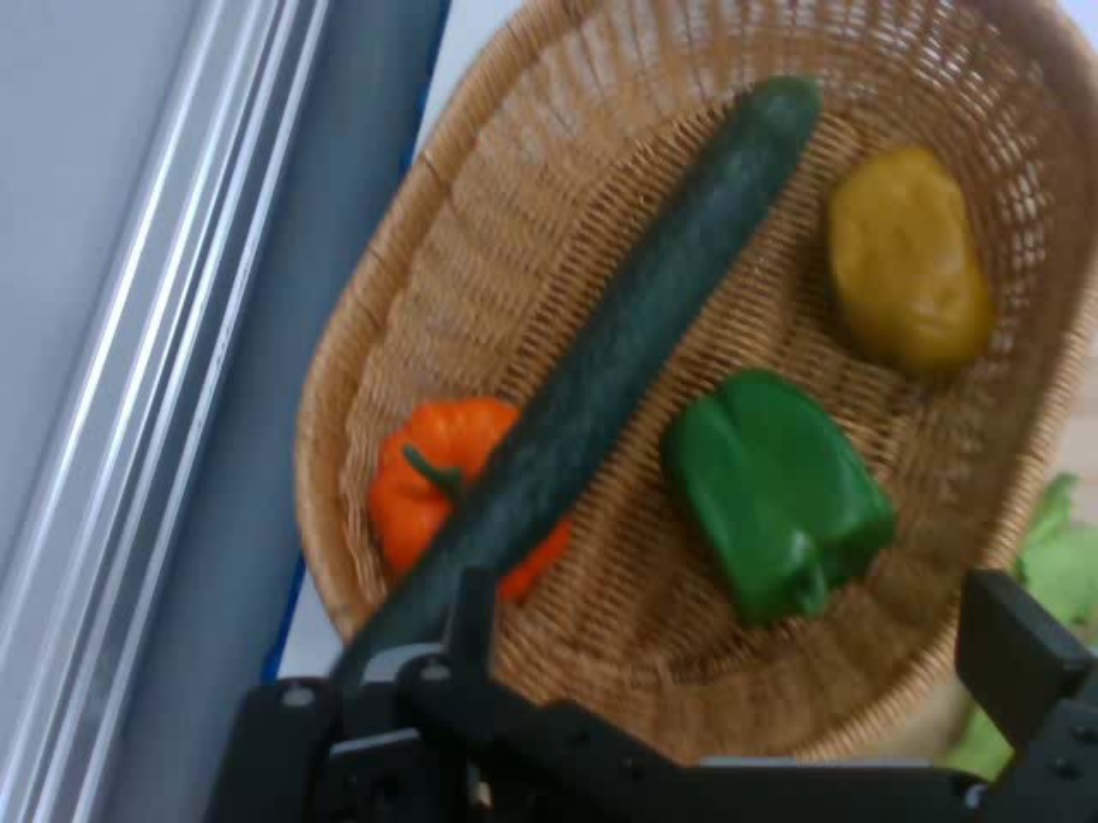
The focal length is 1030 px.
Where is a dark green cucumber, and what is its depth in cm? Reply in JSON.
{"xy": [536, 475], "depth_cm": 36.2}
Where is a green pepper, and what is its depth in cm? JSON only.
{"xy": [795, 518], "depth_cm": 34.5}
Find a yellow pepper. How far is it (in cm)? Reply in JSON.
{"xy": [913, 290], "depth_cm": 37.7}
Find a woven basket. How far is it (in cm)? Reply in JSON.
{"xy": [580, 112], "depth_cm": 47.9}
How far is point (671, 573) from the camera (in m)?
0.42
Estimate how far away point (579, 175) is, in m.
0.48
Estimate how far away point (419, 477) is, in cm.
39.4
